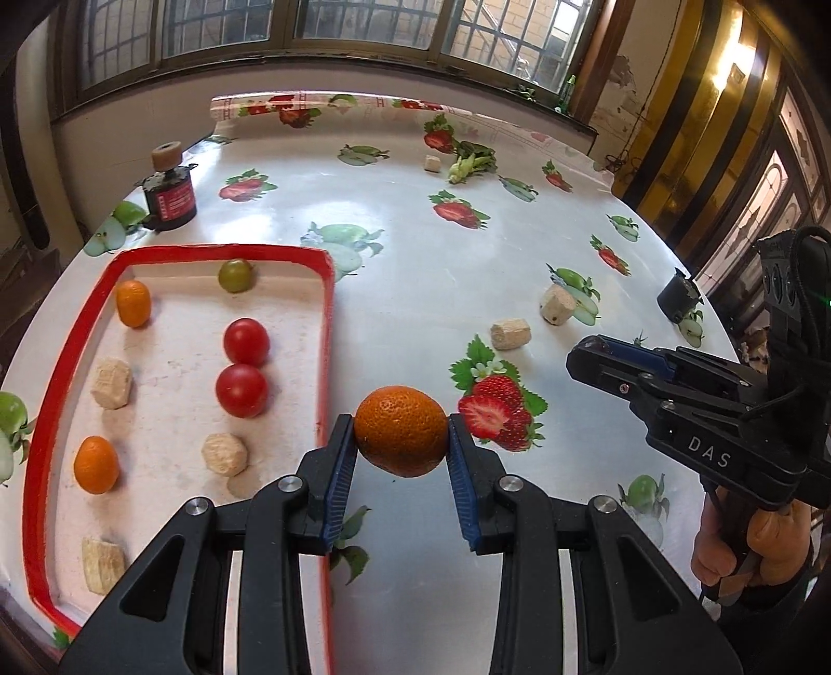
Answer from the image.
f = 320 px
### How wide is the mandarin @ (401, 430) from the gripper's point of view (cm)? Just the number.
3.3

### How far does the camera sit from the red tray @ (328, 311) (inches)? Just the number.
8.0

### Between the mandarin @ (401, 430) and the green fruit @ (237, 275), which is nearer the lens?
mandarin

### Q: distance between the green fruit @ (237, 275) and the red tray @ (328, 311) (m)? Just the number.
0.086

